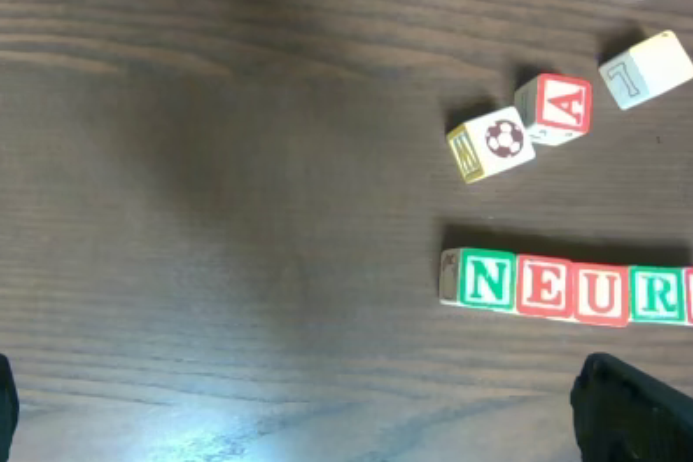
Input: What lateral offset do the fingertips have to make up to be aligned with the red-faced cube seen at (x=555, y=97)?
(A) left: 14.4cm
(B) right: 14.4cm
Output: (B)
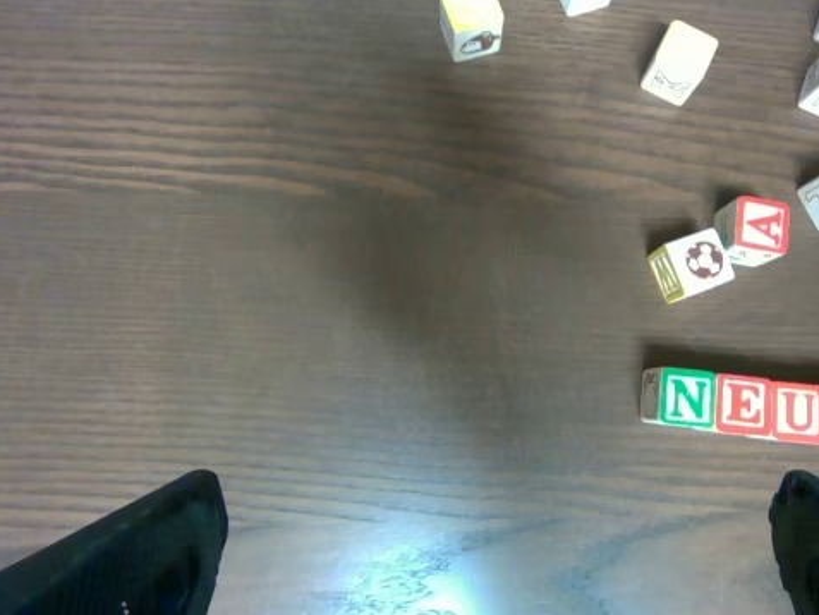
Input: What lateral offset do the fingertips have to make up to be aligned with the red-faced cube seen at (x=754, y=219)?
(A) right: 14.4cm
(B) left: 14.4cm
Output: (A)
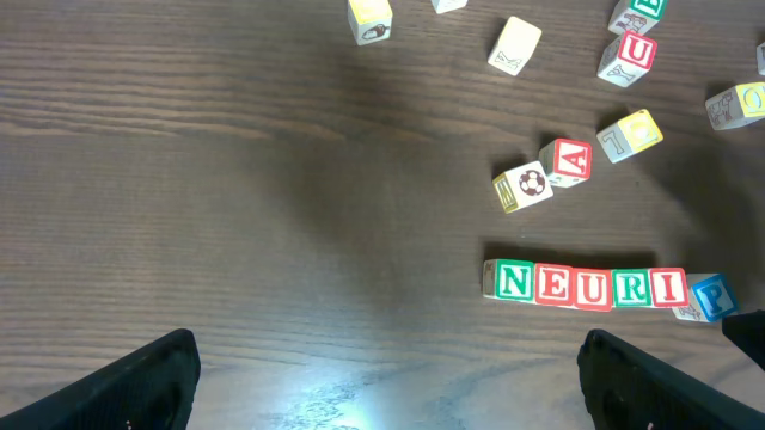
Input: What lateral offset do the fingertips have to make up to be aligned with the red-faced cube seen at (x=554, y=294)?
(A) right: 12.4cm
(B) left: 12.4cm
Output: (A)
